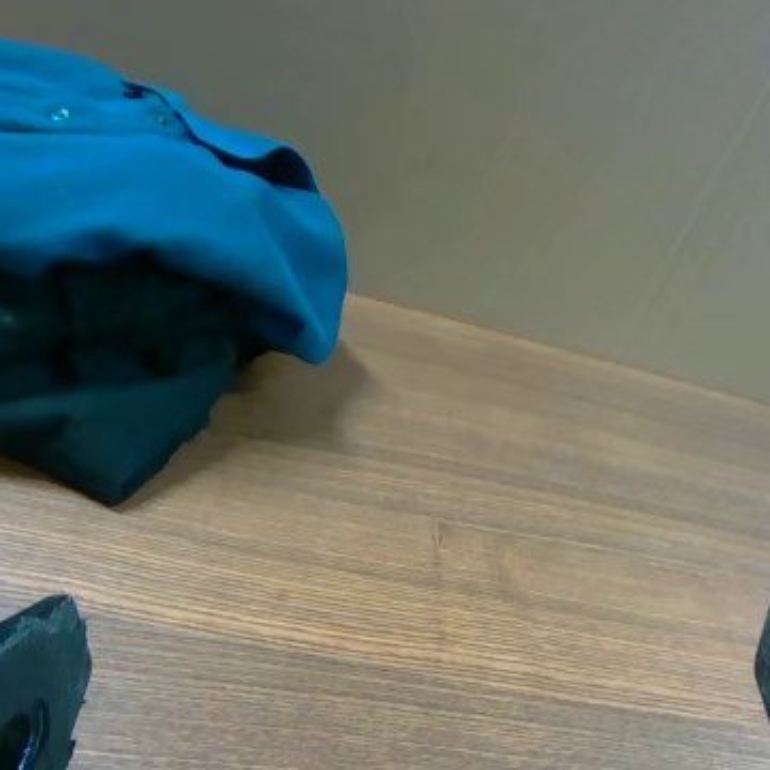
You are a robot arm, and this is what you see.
Question: how far do I still have to push forward to be even with the dull-blue garment at (54,161)
A. 530 mm
B. 262 mm
Answer: B. 262 mm

Question: Is the black garment at (69,364) to the gripper's left or to its right?
A. right
B. left
Answer: B. left

Question: How far to the side of the end effector does the dull-blue garment at (54,161) lie?
A. 174 mm to the left
B. 174 mm to the right
Answer: A. 174 mm to the left

Question: How far forward until the jaws are level with the black garment at (69,364)?
A. 36 mm
B. 121 mm
C. 66 mm
D. 224 mm
Answer: D. 224 mm

Question: To aim straight at the dull-blue garment at (54,161), how far up or down in the gripper's frame should the gripper travel?
A. 26 mm down
B. 26 mm up
Answer: B. 26 mm up

